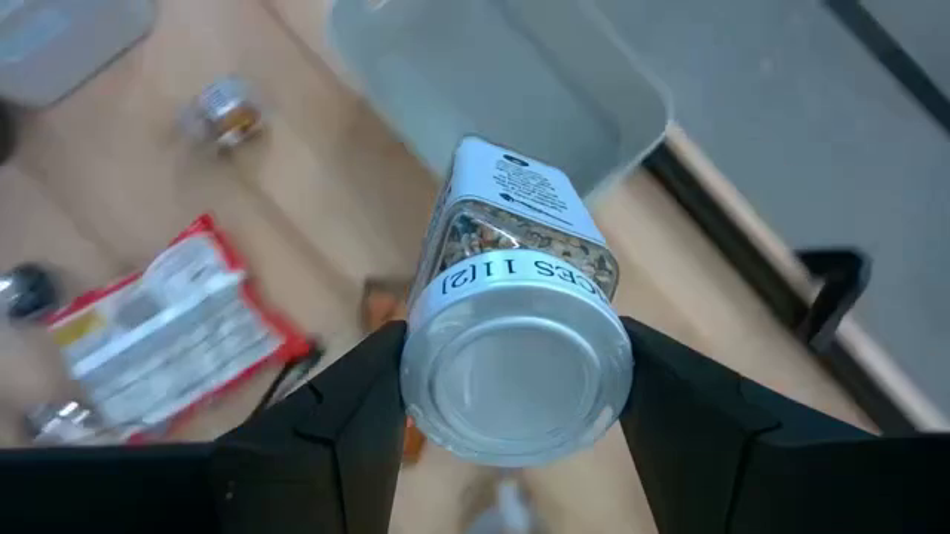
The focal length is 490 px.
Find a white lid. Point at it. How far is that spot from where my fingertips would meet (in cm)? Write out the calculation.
Where the fingertips would meet: at (519, 347), depth: about 10.9 cm
White lid: at (520, 361), depth: about 9.0 cm
Forward = object depth - fingertip depth = 9.0 - 10.9 = -1.9 cm
Right of the fingertips: about -0.2 cm
Down from the fingertips: about -0.1 cm
Total distance = sqrt(forward^2 + right^2 + down^2) = sqrt((-1.9)^2 + (-0.2)^2 + (-0.1)^2) = 1.9 cm
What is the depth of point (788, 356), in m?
0.366
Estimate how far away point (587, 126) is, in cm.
36.5
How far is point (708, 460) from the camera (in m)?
0.073
